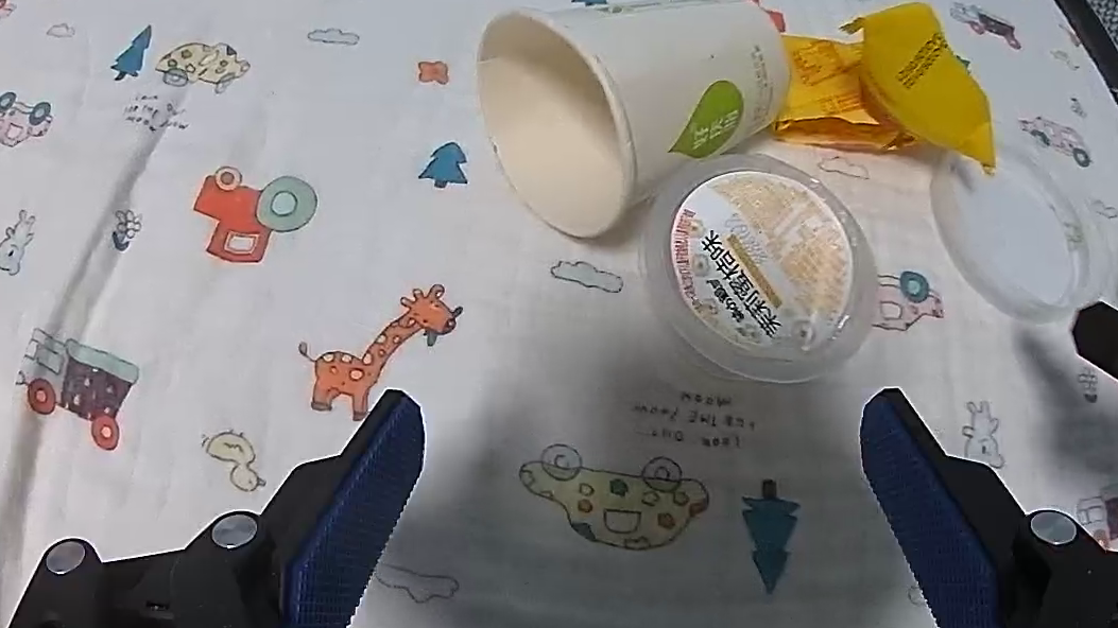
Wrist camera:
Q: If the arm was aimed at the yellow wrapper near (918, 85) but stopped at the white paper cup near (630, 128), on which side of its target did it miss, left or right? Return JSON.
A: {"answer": "left"}
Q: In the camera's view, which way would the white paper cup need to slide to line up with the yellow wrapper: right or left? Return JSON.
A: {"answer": "right"}
